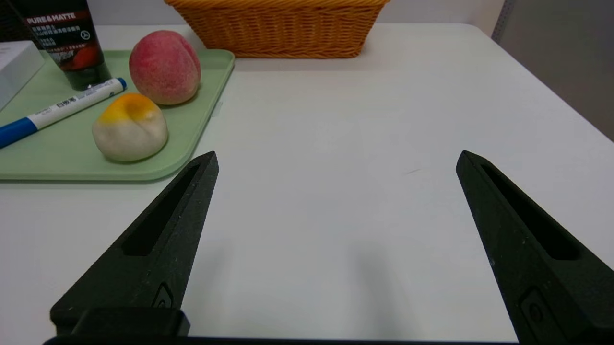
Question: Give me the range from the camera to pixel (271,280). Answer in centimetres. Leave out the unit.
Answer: 19.6

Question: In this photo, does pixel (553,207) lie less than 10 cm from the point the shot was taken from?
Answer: nope

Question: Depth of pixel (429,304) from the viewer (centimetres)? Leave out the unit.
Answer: 18.3

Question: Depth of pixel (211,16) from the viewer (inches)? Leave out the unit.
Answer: 15.8

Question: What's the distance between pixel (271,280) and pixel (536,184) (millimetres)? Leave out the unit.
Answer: 229

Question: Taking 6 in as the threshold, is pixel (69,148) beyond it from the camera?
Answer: yep

